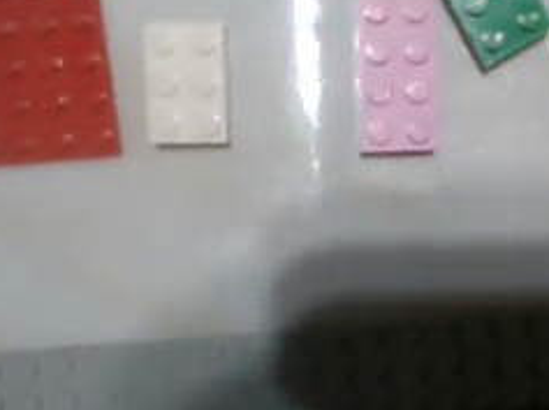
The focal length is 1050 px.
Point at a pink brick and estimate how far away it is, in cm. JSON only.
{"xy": [397, 12], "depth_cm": 21.4}
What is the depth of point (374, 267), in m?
0.23
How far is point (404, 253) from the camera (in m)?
0.23
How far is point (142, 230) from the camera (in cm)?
22.4
